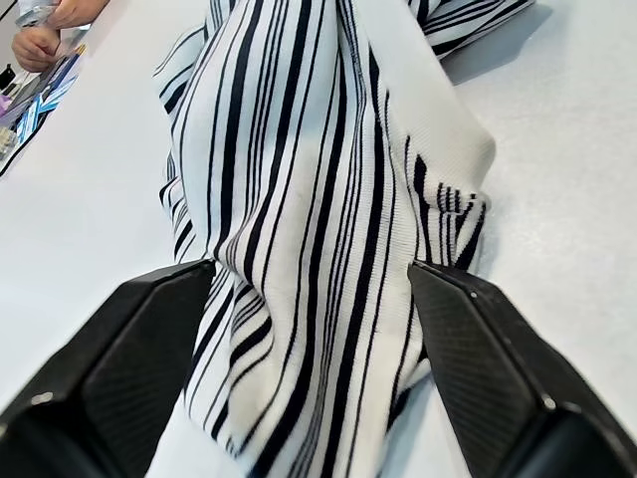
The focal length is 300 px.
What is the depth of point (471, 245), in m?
0.098
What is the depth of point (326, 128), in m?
0.126
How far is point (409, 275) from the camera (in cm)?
9.6
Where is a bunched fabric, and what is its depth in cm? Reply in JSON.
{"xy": [328, 198], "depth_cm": 11.9}
